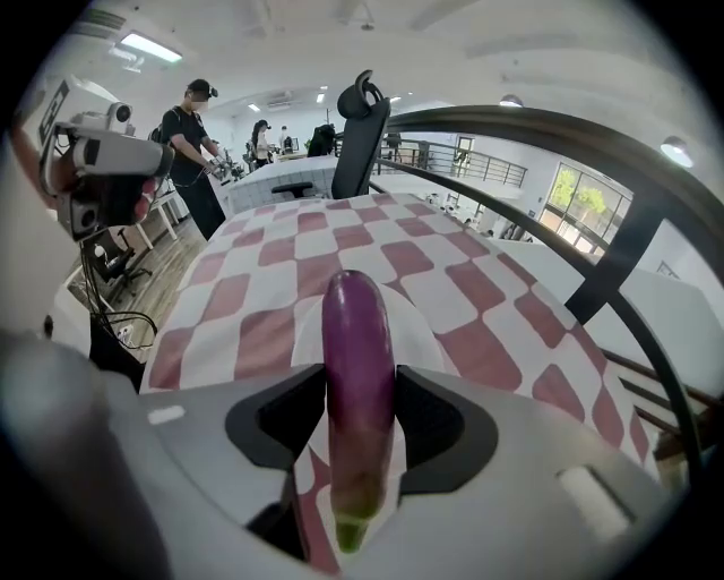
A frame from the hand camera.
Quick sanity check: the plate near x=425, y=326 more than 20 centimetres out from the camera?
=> no
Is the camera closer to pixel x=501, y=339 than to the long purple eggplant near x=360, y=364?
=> no
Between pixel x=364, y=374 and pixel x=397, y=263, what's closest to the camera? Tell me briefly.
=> Pixel x=364, y=374, it seems.
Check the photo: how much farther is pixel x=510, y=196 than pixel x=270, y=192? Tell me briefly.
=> by 367.4 centimetres
